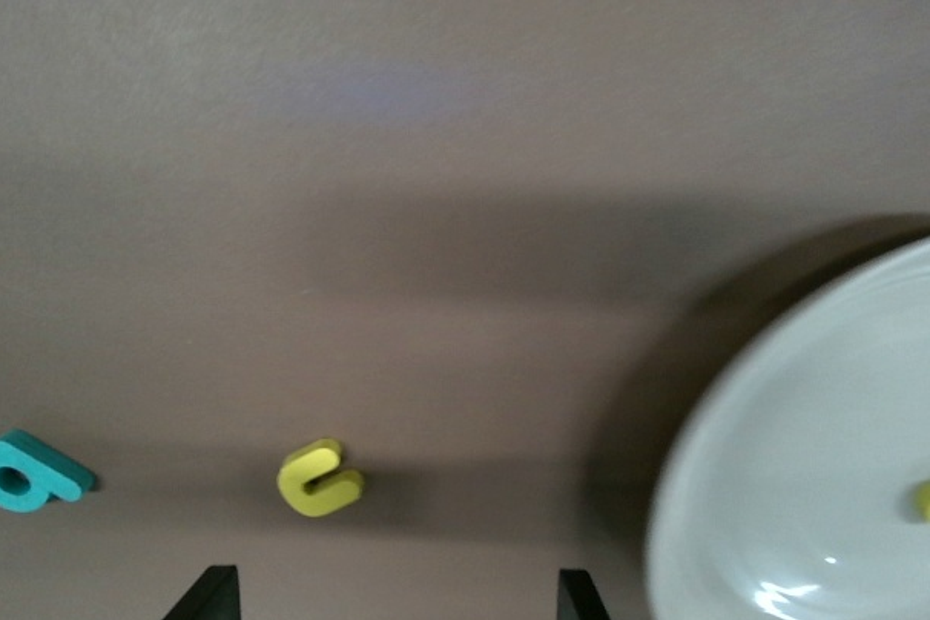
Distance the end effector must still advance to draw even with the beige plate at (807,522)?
4.9 cm
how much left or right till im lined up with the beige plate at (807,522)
Right: 14.4 cm
